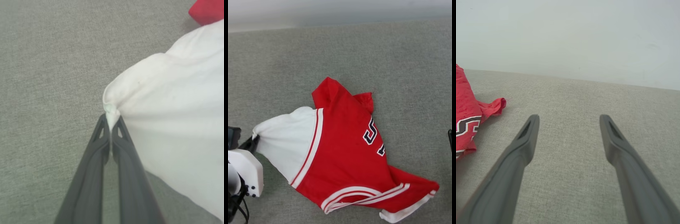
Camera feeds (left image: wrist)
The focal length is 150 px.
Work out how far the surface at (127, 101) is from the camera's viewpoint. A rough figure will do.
0.12 meters.
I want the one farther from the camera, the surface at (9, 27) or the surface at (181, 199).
That would be the surface at (9, 27).
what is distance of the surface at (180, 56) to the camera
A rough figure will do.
Maybe 0.14 meters.
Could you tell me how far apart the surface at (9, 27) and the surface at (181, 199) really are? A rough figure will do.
That's roughly 0.27 meters.
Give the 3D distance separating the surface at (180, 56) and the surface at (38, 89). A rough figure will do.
Roughly 0.14 meters in a straight line.
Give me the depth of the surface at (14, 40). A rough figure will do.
The depth is 0.18 meters.
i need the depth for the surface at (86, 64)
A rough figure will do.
0.16 meters, roughly.
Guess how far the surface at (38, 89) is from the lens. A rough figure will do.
Around 0.15 meters.
